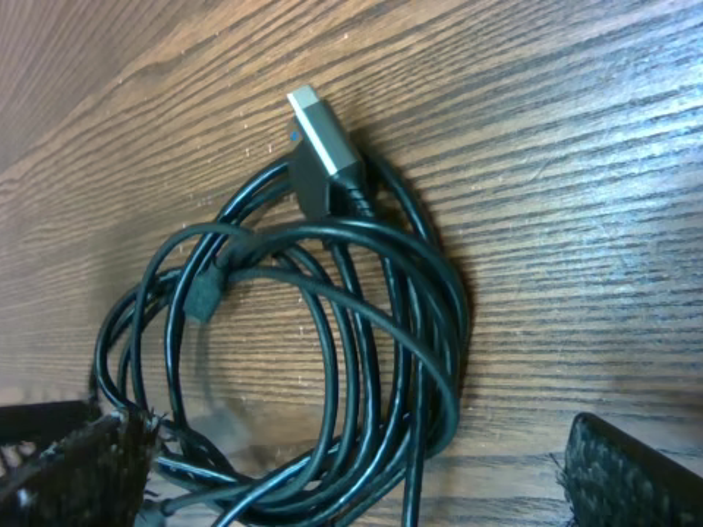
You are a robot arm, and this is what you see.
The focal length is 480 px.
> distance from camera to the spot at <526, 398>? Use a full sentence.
The distance from the camera to the spot at <526, 398> is 12.4 cm.
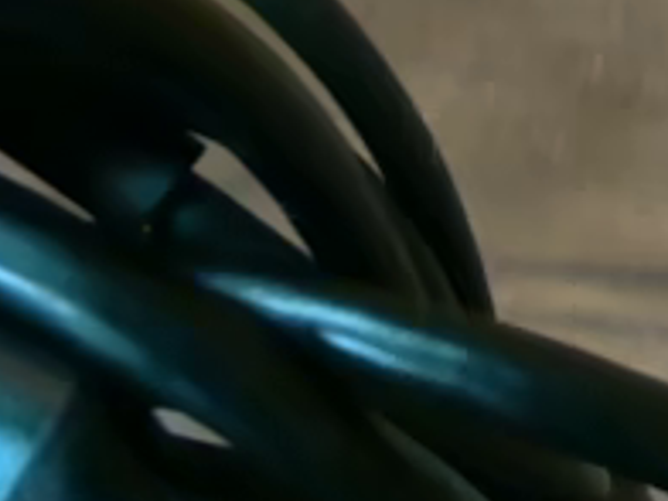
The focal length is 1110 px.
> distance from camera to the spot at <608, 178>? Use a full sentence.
The distance from the camera to the spot at <608, 178> is 21.2 cm.
